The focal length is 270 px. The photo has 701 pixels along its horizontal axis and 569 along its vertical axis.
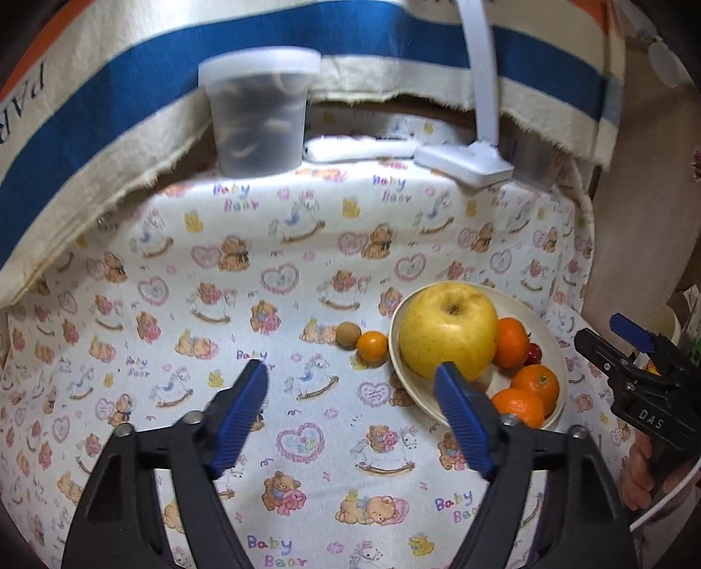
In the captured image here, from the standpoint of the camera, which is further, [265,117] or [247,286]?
[247,286]

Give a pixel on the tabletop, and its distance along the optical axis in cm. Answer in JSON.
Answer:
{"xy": [307, 272], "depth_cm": 24.8}

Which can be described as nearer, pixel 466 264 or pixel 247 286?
pixel 247 286

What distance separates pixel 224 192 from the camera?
7.23 inches

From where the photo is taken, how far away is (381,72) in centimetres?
18.2

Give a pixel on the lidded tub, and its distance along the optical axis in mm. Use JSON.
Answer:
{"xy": [259, 118], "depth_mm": 165}

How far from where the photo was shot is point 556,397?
0.164m

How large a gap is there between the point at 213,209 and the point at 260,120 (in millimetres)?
79

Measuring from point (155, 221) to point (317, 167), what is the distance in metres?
0.148

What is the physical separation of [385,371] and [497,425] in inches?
6.71

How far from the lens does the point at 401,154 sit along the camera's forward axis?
0.255m

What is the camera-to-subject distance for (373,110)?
0.272 meters

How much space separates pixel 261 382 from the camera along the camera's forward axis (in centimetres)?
10.0

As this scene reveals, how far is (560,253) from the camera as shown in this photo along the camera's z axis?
30.5cm

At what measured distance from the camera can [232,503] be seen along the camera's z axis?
0.130 metres

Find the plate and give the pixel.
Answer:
[397,333]

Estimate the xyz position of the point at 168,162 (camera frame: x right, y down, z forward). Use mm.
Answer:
(-142, -102, 158)

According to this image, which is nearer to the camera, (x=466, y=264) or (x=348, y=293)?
(x=348, y=293)

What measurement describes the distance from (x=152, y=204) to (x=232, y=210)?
2.88 inches

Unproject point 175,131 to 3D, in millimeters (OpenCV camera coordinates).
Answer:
(-136, -127, 151)
